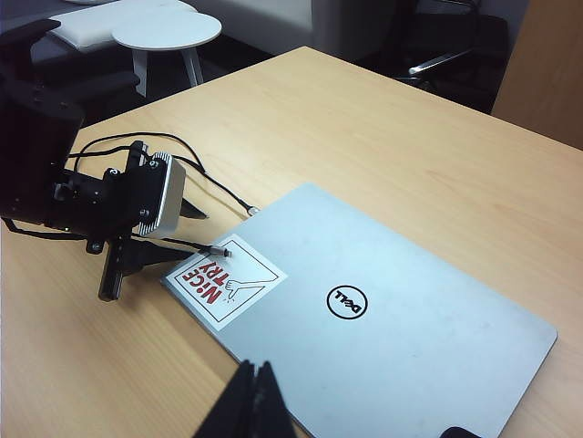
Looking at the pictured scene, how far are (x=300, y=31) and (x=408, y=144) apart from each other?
5.451 feet

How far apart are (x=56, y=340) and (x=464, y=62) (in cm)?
196.0

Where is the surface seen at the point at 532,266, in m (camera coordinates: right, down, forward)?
(0.266, 0.055, 0.469)

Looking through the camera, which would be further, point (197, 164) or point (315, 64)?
point (315, 64)

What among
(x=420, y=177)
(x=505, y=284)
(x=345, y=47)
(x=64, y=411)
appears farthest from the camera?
(x=345, y=47)

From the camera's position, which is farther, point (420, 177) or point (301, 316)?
point (420, 177)

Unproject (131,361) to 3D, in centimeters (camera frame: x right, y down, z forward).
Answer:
(-15.2, 13.2, 38.2)

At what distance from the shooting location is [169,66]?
7.630ft

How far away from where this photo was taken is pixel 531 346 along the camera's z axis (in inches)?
14.71

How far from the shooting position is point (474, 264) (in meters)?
0.472

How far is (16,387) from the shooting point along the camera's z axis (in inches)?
14.34

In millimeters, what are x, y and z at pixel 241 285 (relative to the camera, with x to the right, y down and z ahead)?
(-56, 69, 422)

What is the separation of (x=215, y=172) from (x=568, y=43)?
1621 mm

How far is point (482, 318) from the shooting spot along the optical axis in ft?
1.298

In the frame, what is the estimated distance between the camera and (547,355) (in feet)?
1.279

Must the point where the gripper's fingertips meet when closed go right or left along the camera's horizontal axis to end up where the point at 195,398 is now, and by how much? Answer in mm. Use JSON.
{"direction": "left", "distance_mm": 78}

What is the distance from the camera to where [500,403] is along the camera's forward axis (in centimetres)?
33.6

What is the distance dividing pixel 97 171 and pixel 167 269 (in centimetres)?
23.1

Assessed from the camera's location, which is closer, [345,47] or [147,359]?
[147,359]

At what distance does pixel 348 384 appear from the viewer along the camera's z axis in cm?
34.8

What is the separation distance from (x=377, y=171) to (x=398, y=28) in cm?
161.1

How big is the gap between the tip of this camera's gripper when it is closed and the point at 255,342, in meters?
0.291

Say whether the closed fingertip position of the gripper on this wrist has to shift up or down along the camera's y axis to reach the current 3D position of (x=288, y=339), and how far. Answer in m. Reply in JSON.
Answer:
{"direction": "down", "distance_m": 0.074}

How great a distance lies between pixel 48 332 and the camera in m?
0.404

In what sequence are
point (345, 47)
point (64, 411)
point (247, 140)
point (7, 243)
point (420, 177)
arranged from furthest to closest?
point (345, 47) → point (247, 140) → point (420, 177) → point (7, 243) → point (64, 411)

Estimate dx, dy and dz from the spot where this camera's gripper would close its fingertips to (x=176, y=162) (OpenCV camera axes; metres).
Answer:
(-0.095, -0.085, 0.264)

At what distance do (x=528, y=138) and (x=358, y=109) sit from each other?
280 millimetres
